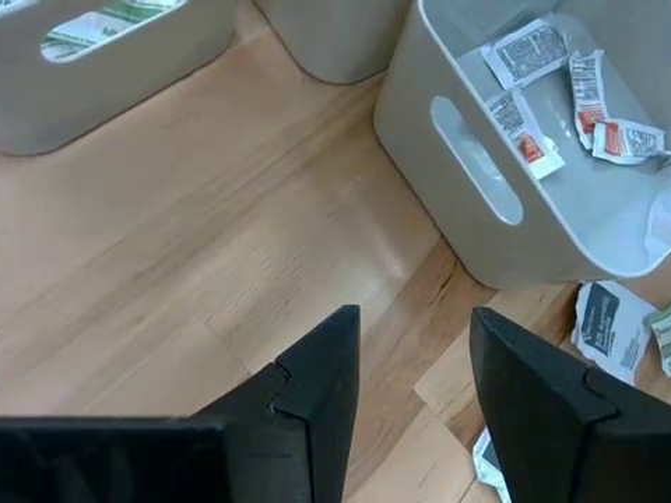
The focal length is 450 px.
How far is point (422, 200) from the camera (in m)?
0.232
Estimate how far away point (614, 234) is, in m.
0.256
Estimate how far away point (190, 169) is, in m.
0.203
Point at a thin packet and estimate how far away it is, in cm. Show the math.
Position in the image: (529, 53)
Edge pixels: (515, 32), (538, 77)
Size in pixels = √((538 − 515)² + (77 − 32)²) = 51 px
Real size ≈ 3.0 cm
Depth = focal length × real size / size in pixels = 450 × 3.0 / 51 = 26.5 cm
